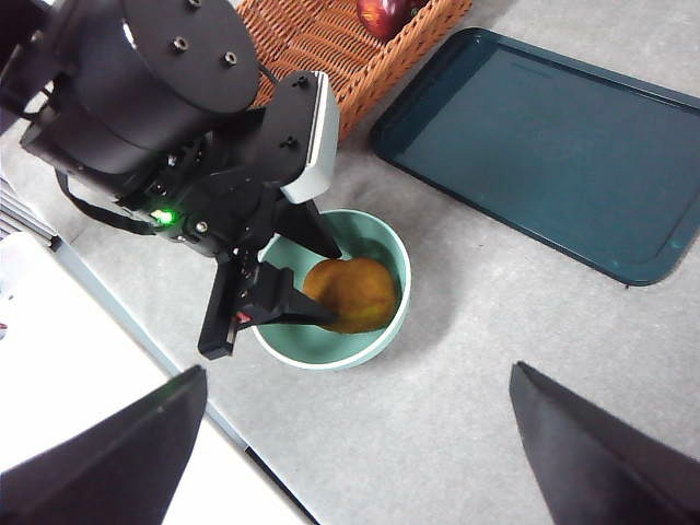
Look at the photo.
> Fingertips to the dark teal rectangular tray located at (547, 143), what's the distance?
about 33.9 centimeters
